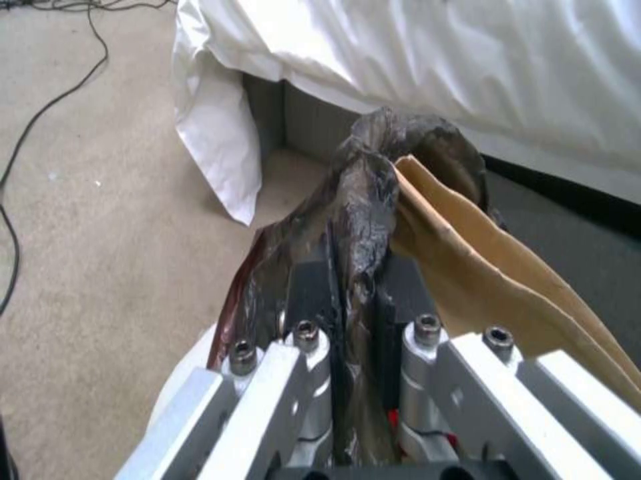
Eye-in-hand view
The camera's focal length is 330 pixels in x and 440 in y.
* **far object the point at <256, 118> vs the folded brown bag liner seen at <363, 201>:** The point at <256, 118>
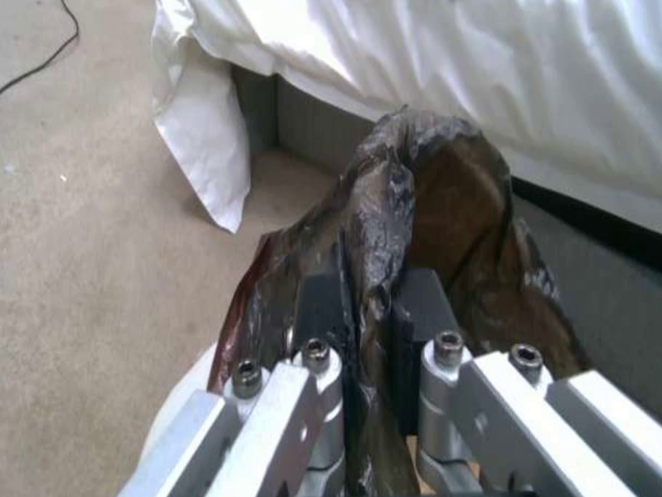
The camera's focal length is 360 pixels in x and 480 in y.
* **far object the point at <238, 263> vs the point at <622, 112>:** The point at <238, 263>
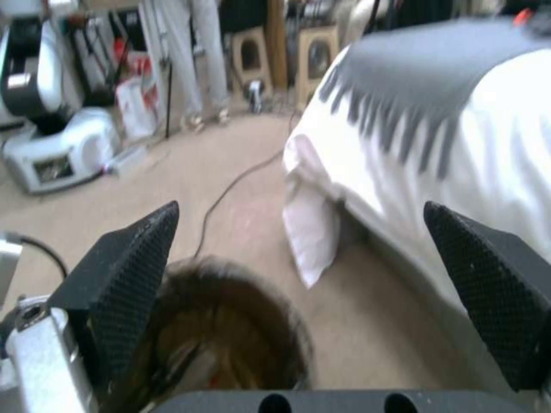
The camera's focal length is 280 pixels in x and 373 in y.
* **far object the point at <333, 96> vs the point at <415, 153>:** The point at <333, 96>
